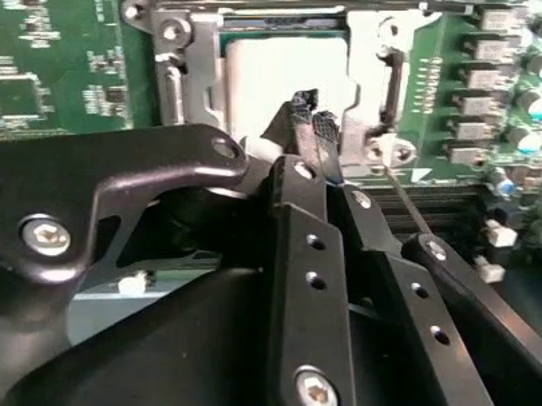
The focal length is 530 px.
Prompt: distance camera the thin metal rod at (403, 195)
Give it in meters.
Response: 0.191 meters

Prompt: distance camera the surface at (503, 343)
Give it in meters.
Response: 0.100 meters

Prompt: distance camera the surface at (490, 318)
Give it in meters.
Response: 0.104 meters

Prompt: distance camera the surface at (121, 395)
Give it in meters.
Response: 0.062 meters

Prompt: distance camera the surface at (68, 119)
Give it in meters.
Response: 0.185 meters

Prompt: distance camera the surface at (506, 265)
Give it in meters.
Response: 0.244 meters

